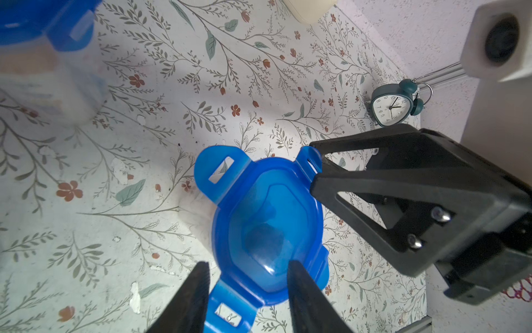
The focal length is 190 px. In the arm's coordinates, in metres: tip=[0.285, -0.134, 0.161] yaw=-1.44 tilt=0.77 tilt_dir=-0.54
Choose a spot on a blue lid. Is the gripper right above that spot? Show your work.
Blue lid: pixel (268, 230)
Spot straight below the gripper: (253, 270)
Gap right in the picture ≈ 0.022 m
Gap up in the picture ≈ 0.013 m
Picture right, in the arm's axes = (cos(yaw), sin(yaw)) = (cos(-1.44), sin(-1.44)) = (0.130, -0.991)
Picture up, in the arm's axes = (-sin(yaw), cos(yaw)) = (0.991, 0.130)
Move = gap right × picture right + gap up × picture up = 0.022 × (0.130, -0.991) + 0.013 × (0.991, 0.130) = (0.016, -0.020) m
Goal = tip + move = (0.285, -0.134) + (0.016, -0.020) = (0.301, -0.154) m
Distance to move = √(0.016² + (-0.020)²) = 0.026 m
Lined up (within 0.02 m)? 0.026 ≥ 0.02, so no
